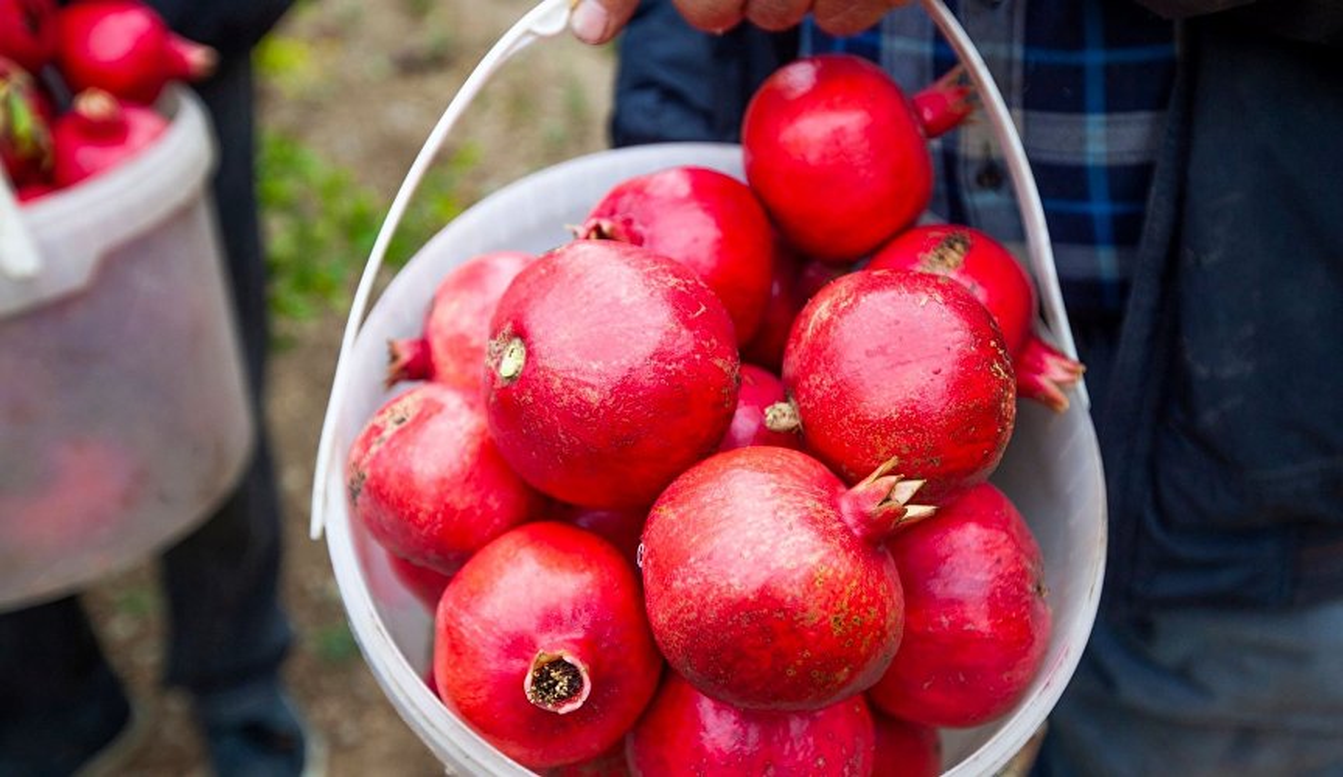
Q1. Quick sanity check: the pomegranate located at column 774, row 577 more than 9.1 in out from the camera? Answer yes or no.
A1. Yes.

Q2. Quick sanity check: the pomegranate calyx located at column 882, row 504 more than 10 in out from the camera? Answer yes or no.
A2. Yes.

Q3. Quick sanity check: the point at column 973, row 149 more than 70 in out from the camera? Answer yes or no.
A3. No.

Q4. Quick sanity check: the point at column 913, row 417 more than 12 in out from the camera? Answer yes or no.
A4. Yes.

